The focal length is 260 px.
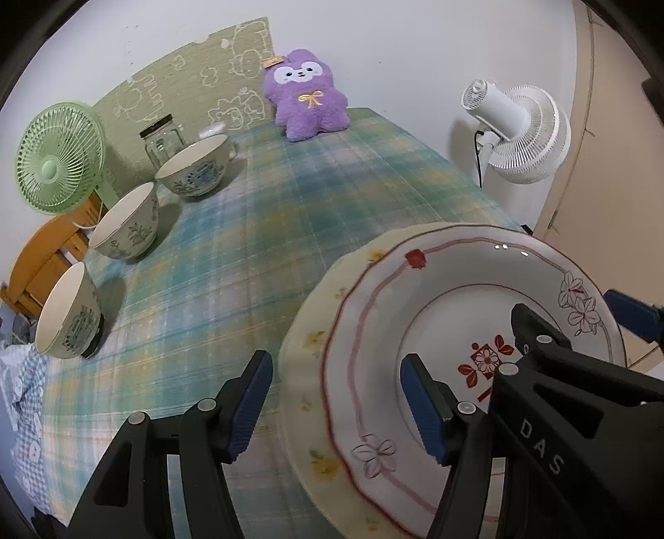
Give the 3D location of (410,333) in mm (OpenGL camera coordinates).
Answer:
(41, -25, -134)

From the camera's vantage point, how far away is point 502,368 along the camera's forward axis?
66 millimetres

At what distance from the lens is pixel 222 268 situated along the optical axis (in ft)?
0.756

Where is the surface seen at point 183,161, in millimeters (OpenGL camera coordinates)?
(-245, 208, -321)

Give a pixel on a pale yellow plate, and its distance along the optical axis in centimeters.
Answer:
(307, 344), 12.5 centimeters

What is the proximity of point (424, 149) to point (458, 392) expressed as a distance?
13.05 inches

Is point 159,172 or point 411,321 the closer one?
point 411,321

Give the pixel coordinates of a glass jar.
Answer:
[160,139]

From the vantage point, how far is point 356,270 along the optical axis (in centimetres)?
14.8

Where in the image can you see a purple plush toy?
(305, 93)

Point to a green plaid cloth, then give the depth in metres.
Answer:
[257, 232], 0.252 metres

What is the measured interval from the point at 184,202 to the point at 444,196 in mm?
372

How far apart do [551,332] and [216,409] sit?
13.0cm

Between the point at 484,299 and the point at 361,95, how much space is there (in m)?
0.564

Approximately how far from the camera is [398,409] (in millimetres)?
113

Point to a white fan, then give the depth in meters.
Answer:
[519, 133], 0.387 meters

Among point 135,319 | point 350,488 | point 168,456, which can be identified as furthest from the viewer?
point 135,319

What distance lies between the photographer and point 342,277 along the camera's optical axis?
14.7 centimetres

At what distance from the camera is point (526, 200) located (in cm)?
86.2

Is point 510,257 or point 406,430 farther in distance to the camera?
point 510,257

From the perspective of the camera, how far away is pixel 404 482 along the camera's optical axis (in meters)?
0.078

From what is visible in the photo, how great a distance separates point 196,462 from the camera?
0.049 metres
